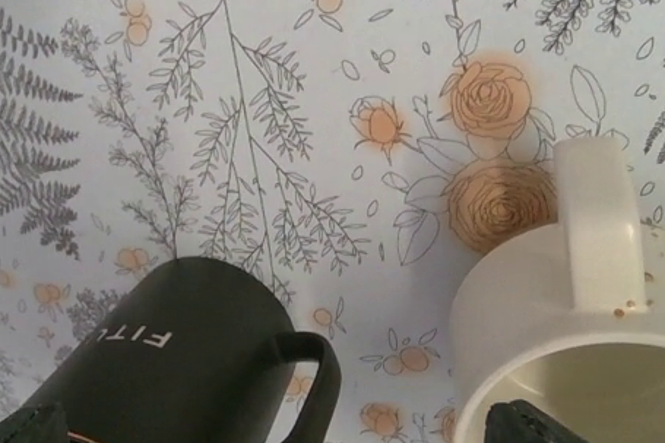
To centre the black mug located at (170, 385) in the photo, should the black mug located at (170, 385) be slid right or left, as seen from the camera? Right
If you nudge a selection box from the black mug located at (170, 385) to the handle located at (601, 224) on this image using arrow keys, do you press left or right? Right
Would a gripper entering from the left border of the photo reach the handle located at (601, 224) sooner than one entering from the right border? No
